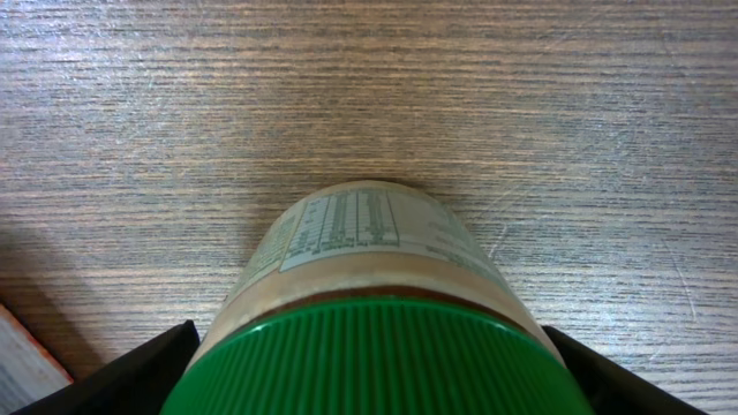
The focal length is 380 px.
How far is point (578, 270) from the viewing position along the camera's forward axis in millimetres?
118

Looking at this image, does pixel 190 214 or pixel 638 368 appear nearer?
pixel 190 214

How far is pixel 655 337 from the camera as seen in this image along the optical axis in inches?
4.98

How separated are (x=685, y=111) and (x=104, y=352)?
0.633 feet

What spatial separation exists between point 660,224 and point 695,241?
0.014m

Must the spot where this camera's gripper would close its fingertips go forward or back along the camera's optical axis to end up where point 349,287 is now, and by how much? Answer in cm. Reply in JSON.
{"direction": "back", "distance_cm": 3.3}

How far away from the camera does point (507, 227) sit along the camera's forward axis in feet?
0.369

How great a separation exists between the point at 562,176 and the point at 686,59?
42mm

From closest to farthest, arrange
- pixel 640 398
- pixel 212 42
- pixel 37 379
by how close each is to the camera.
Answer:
1. pixel 640 398
2. pixel 212 42
3. pixel 37 379

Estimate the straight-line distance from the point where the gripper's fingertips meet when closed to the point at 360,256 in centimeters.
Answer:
3.6

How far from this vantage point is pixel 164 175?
0.105 m

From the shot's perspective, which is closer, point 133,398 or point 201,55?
point 133,398

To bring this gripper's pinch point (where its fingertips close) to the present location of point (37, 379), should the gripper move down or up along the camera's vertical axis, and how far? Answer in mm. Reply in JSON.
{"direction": "down", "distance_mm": 19}

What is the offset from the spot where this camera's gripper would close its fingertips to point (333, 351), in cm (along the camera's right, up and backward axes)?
(-0.4, 1.4, 4.1)

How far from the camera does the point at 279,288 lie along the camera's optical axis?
67mm

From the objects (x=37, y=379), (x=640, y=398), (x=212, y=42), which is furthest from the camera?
(x=37, y=379)

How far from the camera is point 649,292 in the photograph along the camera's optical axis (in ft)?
0.396

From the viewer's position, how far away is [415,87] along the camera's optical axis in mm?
99

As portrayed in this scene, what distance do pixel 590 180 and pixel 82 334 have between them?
16.7 cm

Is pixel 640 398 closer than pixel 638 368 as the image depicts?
Yes

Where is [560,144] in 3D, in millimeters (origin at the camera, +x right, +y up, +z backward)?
(55, 17, -104)

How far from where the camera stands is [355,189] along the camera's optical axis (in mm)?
100

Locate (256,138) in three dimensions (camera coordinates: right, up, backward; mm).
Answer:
(-30, 19, -103)

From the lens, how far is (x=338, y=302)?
60mm

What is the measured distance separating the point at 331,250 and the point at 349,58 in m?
0.053

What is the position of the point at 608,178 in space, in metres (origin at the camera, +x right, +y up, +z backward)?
(0.071, 0.008, -0.108)

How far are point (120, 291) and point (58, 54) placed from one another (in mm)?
69
